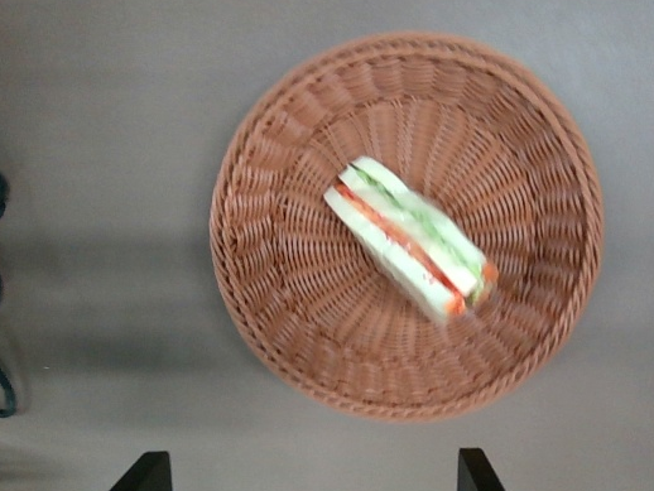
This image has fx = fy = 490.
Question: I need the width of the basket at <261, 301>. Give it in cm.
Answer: 29.1 centimeters

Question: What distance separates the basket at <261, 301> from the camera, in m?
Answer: 0.398 meters

